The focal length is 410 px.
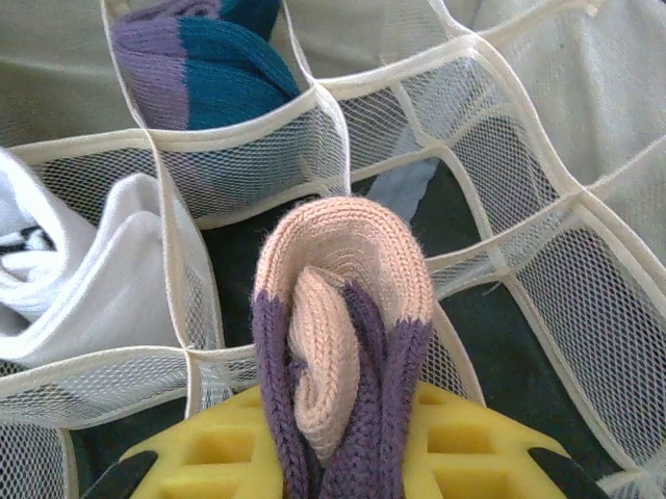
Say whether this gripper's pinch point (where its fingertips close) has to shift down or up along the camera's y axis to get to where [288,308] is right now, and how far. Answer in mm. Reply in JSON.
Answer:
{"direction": "up", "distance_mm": 24}

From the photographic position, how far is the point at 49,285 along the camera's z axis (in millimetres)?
106

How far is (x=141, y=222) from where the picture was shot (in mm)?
119

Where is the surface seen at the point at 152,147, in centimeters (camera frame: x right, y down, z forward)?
(-6.1, -3.4, 13.4)

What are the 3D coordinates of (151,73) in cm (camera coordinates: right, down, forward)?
(-6.4, -6.1, 14.0)

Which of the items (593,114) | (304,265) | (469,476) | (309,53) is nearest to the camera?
(469,476)

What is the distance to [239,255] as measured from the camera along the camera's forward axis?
0.199 meters

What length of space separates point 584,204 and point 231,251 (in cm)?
14.9

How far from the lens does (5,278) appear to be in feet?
0.351

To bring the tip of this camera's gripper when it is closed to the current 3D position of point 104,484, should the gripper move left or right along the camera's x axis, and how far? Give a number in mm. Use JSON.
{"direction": "left", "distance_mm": 33}

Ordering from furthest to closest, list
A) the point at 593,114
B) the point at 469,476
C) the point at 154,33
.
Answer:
the point at 593,114 > the point at 154,33 > the point at 469,476

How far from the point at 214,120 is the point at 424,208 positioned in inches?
4.44

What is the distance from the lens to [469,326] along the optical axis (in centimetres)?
18.2

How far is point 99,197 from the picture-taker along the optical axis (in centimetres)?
14.3

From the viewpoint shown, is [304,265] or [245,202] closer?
[304,265]

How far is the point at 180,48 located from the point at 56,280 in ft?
0.279

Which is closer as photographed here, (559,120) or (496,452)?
(496,452)

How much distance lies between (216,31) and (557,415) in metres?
0.195

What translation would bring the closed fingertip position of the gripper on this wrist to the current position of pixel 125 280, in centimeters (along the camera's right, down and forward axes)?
(-6.0, -2.7, 1.9)

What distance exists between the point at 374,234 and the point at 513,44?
0.138 meters

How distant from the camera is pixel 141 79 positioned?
14.1cm

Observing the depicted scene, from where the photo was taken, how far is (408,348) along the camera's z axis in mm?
72

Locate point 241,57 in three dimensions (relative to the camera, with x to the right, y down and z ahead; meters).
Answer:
(-0.033, -0.067, 0.141)

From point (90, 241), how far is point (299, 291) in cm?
7.3

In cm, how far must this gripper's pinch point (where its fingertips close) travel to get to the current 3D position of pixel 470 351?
10.2

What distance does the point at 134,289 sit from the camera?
11.4 centimetres

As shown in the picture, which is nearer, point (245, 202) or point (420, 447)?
point (420, 447)
